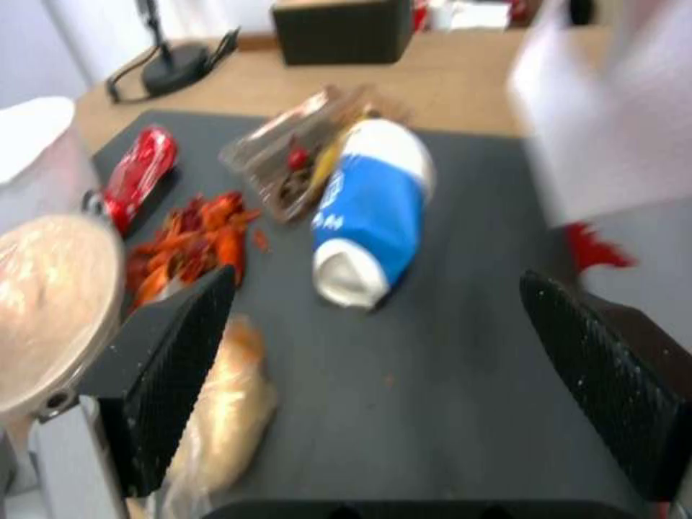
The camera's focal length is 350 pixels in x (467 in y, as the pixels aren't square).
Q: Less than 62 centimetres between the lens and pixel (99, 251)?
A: yes
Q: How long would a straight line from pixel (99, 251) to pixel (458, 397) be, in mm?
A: Somewhere around 332 millimetres.
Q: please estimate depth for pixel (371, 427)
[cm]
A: The depth is 25 centimetres.
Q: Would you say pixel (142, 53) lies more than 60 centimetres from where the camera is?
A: yes
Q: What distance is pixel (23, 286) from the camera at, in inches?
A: Around 14 inches.
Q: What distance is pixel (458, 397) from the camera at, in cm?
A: Pixel (458, 397) sits about 25 centimetres away.
